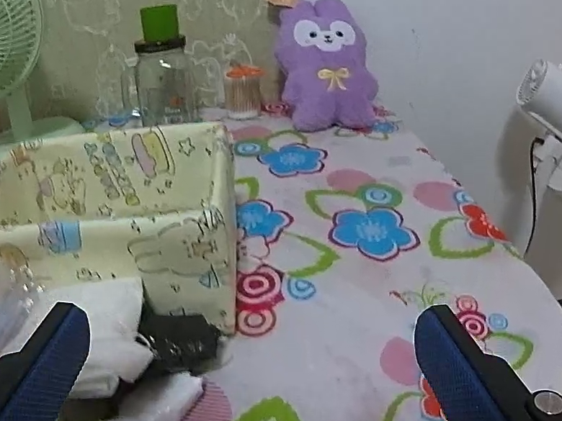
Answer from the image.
Question: Does the pale yellow fabric basket at [117, 203] need to move down or up in the image so that it reaches the bunny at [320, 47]?
Answer: up

Question: Is the 200 mm opening of the gripper wide enough for the bunny?
Answer: yes

Question: Taking the bunny as reference, does the pale yellow fabric basket at [117, 203] lie to the right or left of it in the picture?
Answer: left

